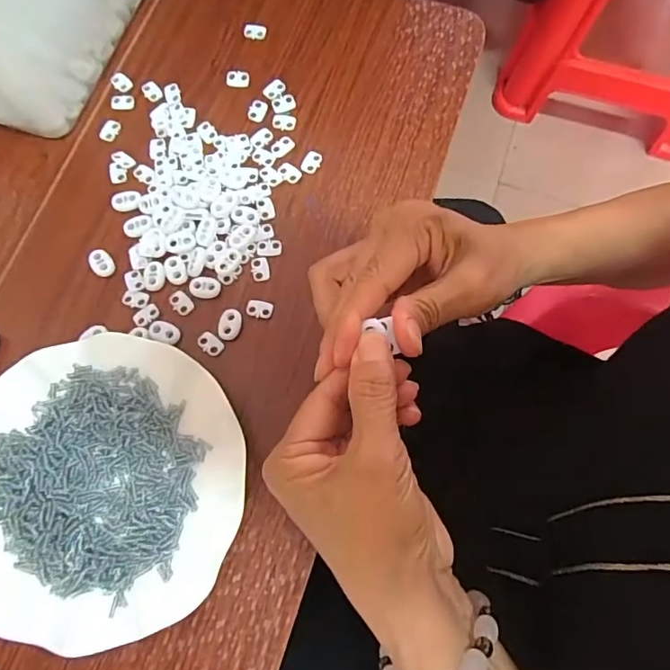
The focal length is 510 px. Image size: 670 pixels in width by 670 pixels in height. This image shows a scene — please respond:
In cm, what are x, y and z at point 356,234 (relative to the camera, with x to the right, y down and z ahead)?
(1.7, -7.7, 38.7)

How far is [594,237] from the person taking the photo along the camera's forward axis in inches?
12.47

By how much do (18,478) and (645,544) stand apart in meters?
0.40

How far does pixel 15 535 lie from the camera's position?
0.32 m

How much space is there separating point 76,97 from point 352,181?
23.8 centimetres

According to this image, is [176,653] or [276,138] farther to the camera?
[276,138]

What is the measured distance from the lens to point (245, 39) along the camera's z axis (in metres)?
0.43

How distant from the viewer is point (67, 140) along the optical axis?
0.41m

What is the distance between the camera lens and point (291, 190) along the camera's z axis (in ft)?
1.30

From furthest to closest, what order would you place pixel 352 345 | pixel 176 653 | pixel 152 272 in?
pixel 152 272 → pixel 176 653 → pixel 352 345

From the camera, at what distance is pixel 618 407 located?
37.5cm

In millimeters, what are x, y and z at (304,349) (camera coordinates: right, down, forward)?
(-22, 10, 362)

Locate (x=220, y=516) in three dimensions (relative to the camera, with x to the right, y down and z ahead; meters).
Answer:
(-0.072, 0.114, 0.320)

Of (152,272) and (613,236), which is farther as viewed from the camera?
(152,272)

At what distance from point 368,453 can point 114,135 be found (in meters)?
0.35

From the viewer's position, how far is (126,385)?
0.35m

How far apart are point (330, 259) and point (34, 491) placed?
0.785 ft

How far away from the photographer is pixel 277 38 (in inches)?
17.02

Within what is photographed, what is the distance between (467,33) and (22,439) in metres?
0.47

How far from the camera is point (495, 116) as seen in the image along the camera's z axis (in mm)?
1011

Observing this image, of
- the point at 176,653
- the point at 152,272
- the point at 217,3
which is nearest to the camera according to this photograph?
the point at 176,653

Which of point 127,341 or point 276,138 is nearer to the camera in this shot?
point 127,341

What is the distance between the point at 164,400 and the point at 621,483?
31.9cm
